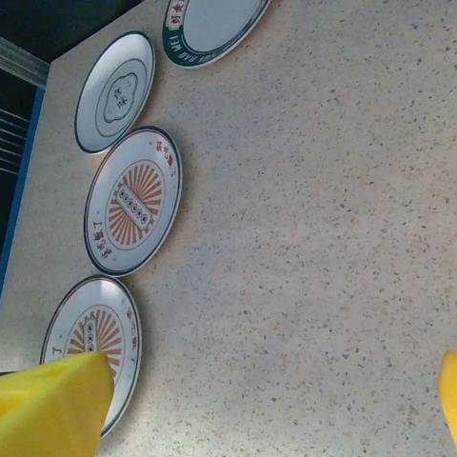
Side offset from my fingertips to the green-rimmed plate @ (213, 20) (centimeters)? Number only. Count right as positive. -6.8
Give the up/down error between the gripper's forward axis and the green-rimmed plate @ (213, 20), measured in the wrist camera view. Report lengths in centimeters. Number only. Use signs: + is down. -10.3
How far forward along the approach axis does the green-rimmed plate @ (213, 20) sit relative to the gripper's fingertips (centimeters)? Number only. 42.9
